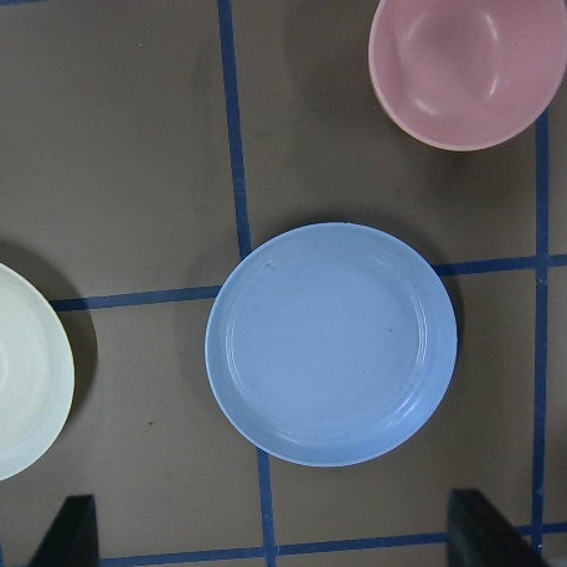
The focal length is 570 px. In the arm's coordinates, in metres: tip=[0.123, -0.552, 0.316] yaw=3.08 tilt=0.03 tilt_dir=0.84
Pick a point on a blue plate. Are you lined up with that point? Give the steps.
Blue plate: pixel (331, 346)
Where the gripper would land: (250, 322)
Error right in the image ≈ 0.069 m
Error up in the image ≈ -0.023 m
Image right, in the arm's axes = (cos(yaw), sin(yaw)) = (cos(3.08), sin(3.08)) = (-0.998, 0.062)
Image up, in the arm's axes = (-sin(yaw), cos(yaw)) = (-0.062, -0.998)
Move = error right × image right + error up × image up = 0.069 × (-0.998, 0.062) + (-0.023) × (-0.062, -0.998) = (-0.067, 0.027) m
Goal = tip + move = (0.123, -0.552) + (-0.067, 0.027) = (0.056, -0.525) m
Length of the move = √((-0.067)² + 0.027²) = 0.072 m
Lined up (within 0.02 m)? 0.072 ≥ 0.02, so no
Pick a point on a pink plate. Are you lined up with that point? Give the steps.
Pink plate: pixel (464, 71)
Where the gripper would land: (250, 322)
Error right in the image ≈ 0.166 m
Error up in the image ≈ 0.195 m
Image right, in the arm's axes = (cos(yaw), sin(yaw)) = (cos(3.08), sin(3.08)) = (-0.998, 0.062)
Image up, in the arm's axes = (-sin(yaw), cos(yaw)) = (-0.062, -0.998)
Move = error right × image right + error up × image up = 0.166 × (-0.998, 0.062) + 0.195 × (-0.062, -0.998) = (-0.178, -0.184) m
Goal = tip + move = (0.123, -0.552) + (-0.178, -0.184) = (-0.055, -0.736) m
Length of the move = √((-0.178)² + (-0.184)²) = 0.256 m
Lined up (within 0.02 m)? 0.256 ≥ 0.02, so no
